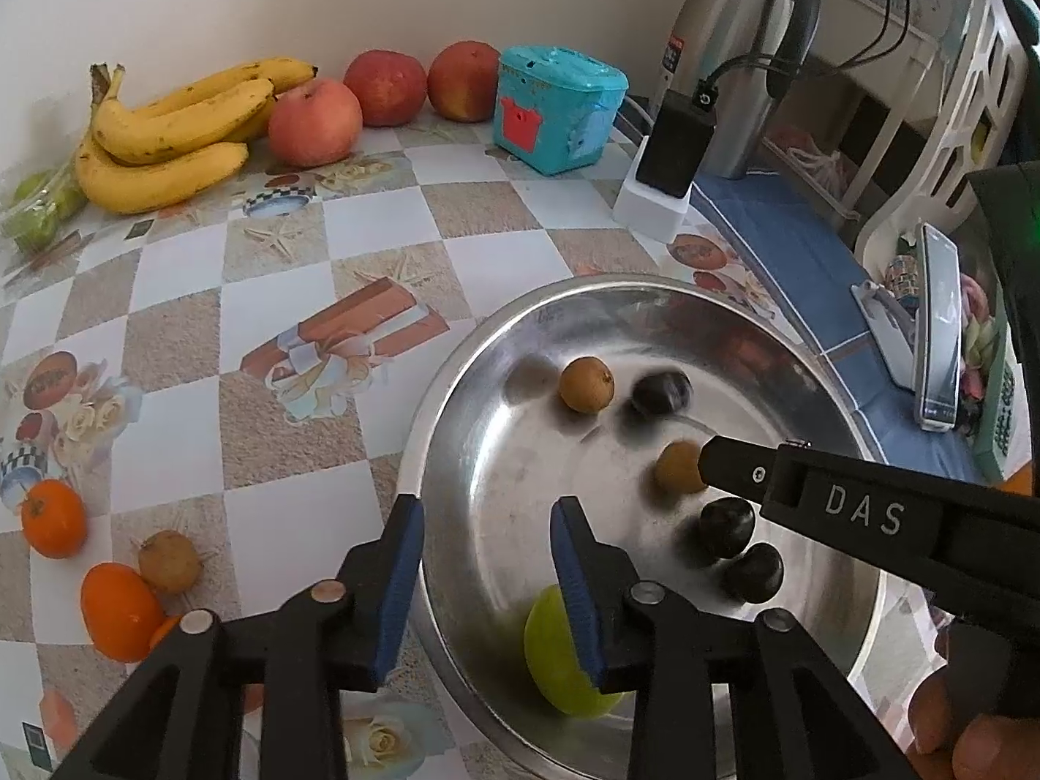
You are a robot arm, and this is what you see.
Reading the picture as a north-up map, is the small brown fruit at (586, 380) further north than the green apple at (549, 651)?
Yes.
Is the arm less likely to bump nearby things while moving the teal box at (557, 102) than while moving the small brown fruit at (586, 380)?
No.
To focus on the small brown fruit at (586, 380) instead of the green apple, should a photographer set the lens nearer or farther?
Farther.
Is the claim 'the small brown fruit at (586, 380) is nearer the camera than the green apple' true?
No.
